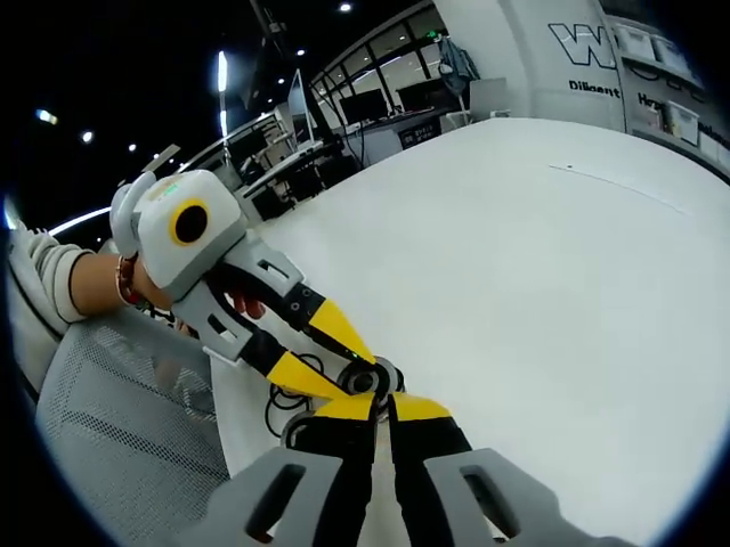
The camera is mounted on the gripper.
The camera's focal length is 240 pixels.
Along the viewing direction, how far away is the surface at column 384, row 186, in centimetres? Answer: 44.0 cm
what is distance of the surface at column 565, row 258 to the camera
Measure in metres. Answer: 0.164 m
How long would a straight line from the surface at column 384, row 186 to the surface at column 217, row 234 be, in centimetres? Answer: 36.6 cm
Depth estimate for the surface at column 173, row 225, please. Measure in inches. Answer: 3.8 in
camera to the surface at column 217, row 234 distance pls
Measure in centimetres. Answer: 12.8 cm
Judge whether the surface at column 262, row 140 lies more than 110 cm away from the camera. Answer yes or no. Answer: Yes
